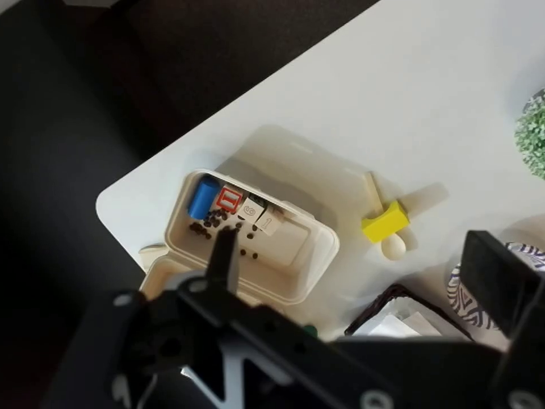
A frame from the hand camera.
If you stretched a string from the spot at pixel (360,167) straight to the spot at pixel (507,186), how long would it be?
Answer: 20 centimetres
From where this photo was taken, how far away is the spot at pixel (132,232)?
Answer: 69 centimetres
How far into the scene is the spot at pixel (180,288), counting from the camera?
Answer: 11 centimetres
